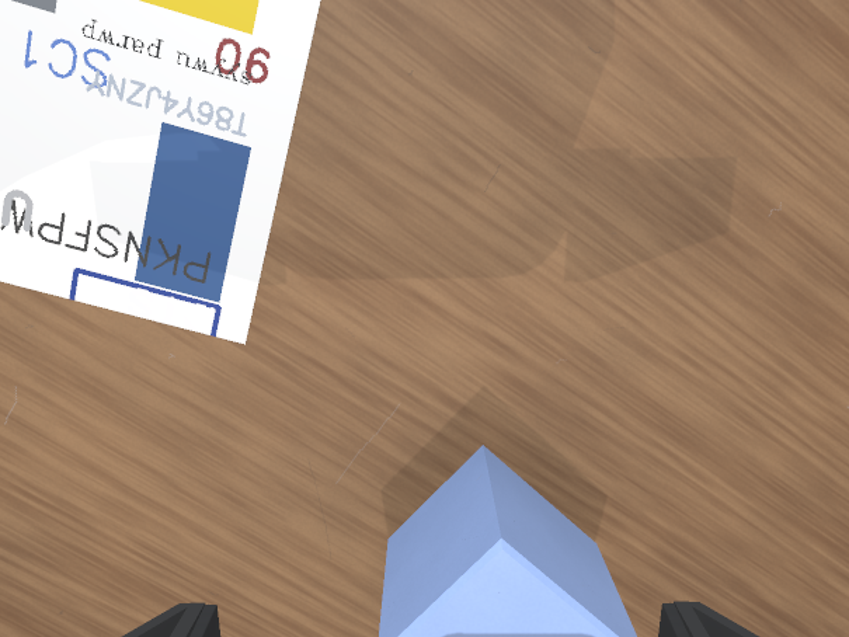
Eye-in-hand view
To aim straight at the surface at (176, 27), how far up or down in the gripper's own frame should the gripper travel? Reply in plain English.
In end-effector coordinates, the vertical delta from the gripper's pointing axis to the surface at (176, 27) is 3.8 in up.
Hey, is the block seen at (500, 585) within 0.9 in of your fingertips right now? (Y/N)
N
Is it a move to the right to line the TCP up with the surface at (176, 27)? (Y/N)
N
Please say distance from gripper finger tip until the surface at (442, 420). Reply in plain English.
The straight-line distance between the gripper tips and the surface at (442, 420) is 4.0 in.
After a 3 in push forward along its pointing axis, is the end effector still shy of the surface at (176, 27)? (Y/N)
Y
